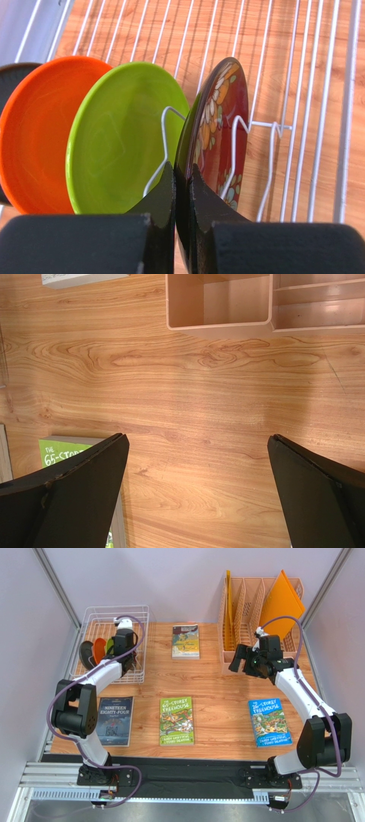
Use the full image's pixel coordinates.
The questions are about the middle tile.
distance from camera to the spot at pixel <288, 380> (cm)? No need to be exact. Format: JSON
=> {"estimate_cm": 25}
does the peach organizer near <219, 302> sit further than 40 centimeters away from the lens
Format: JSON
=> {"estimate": false}
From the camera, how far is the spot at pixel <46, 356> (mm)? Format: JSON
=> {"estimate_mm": 391}
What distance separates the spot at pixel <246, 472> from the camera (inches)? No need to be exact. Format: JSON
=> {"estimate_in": 11}
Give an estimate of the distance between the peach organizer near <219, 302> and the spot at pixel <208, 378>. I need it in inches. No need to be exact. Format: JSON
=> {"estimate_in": 3}
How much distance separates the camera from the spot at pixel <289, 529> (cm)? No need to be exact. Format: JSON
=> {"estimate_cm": 11}
